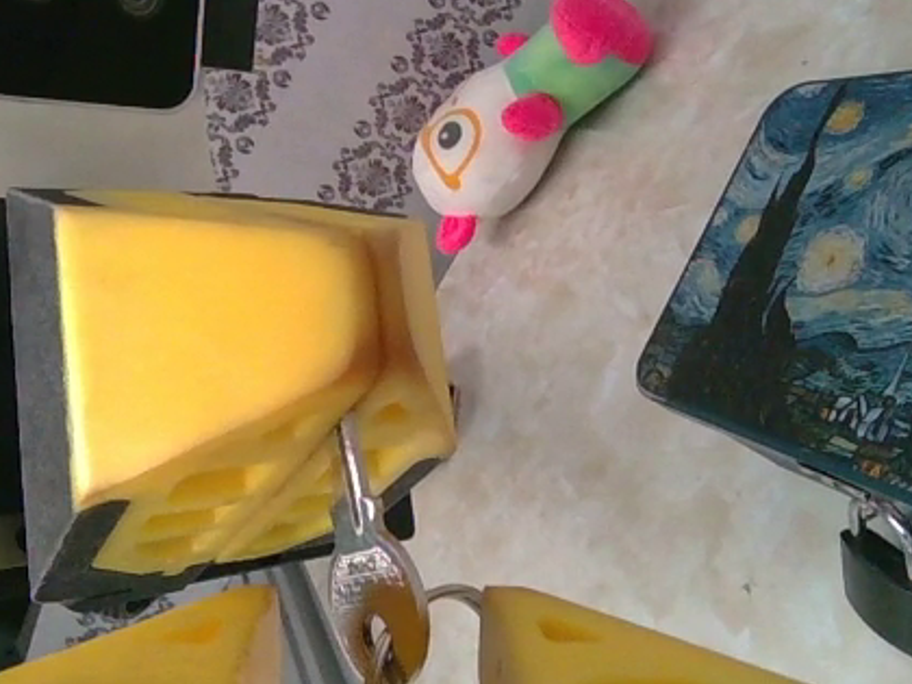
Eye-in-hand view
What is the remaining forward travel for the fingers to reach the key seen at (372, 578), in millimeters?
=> about 7 millimeters
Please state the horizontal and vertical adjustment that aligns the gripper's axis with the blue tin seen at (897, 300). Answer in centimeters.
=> right: 14.6 centimeters, down: 2.9 centimeters
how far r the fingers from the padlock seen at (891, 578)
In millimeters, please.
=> about 222 millimeters
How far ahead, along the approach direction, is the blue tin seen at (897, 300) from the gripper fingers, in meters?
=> about 0.145 meters
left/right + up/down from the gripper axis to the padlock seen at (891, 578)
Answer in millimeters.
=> right: 152 millimeters, down: 108 millimeters
